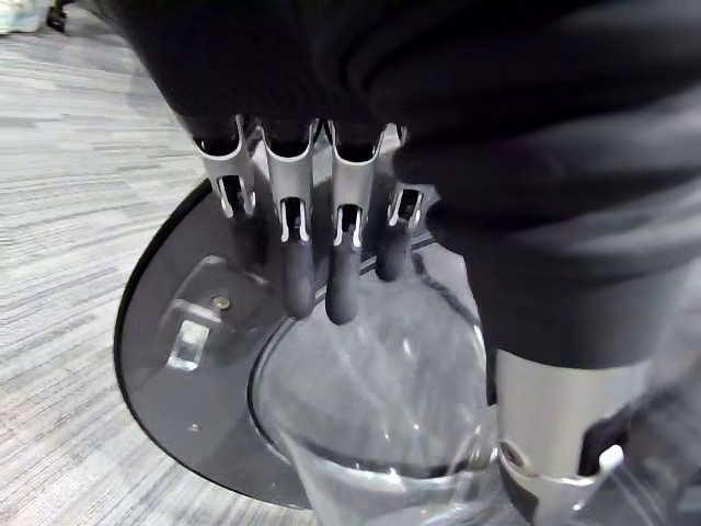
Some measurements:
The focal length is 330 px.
The depth at pixel x=553, y=381 is 6.9 centimetres.
The depth at pixel x=348, y=76 is 6.2 centimetres.
The depth at pixel x=362, y=214 is 11.3 centimetres.
